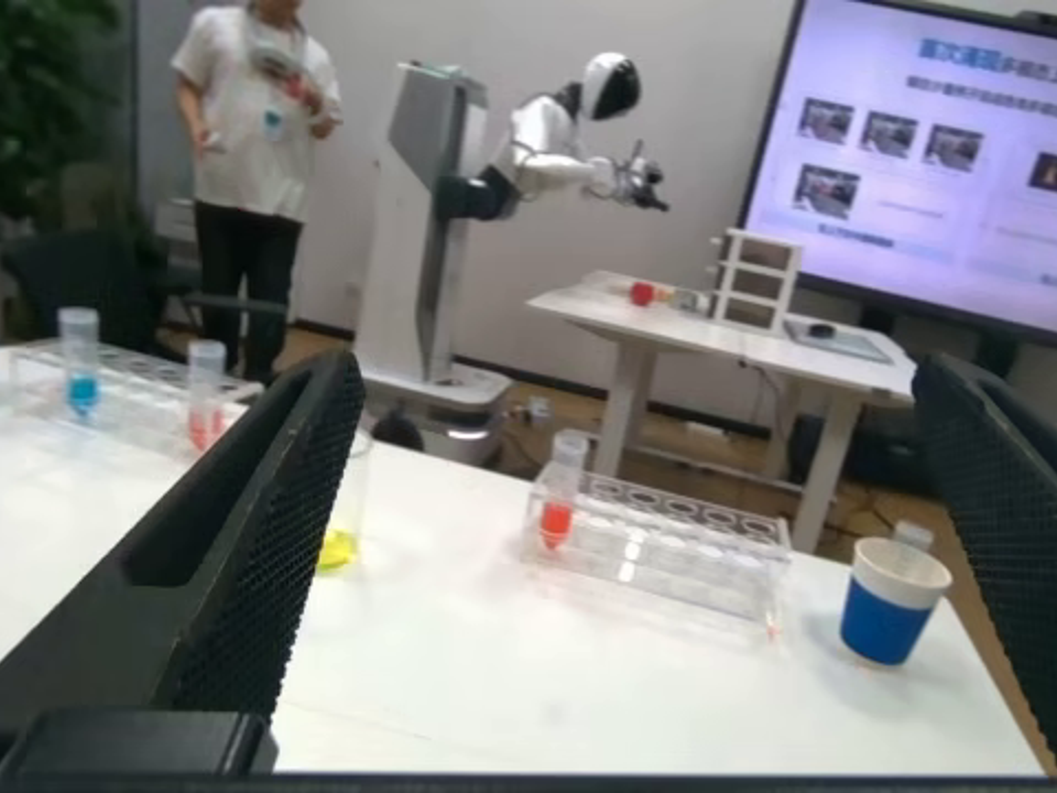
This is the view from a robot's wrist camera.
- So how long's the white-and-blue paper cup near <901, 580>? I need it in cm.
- ~10.3 cm
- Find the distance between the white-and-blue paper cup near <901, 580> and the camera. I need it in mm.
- ~567 mm
